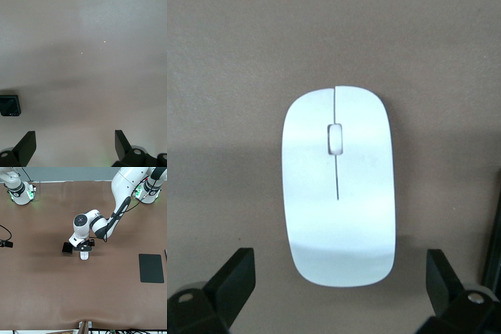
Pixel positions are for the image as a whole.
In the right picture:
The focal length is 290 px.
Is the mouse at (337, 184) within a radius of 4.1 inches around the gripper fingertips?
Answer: yes
